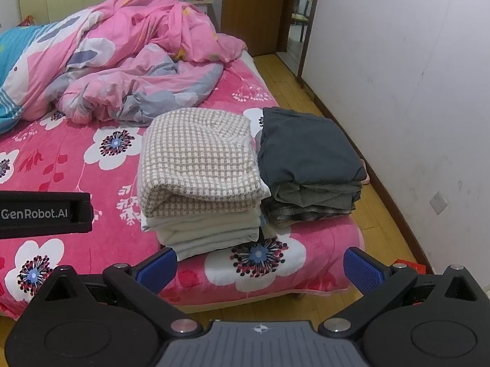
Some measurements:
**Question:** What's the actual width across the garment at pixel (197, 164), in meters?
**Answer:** I'd estimate 0.221 m.

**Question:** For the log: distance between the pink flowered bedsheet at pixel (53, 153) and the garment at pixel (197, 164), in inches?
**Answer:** Roughly 27.8 in in a straight line.

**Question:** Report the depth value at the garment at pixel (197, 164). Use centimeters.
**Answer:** 46.5 cm or so.

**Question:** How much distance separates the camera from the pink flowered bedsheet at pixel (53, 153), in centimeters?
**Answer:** About 73.0 cm.

